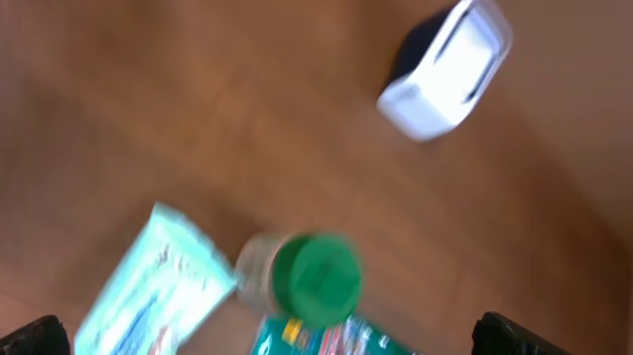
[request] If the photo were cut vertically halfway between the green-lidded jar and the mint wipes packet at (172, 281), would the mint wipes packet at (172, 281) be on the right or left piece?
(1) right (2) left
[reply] (2)
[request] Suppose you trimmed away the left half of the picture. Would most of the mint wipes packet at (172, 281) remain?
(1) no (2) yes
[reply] (1)
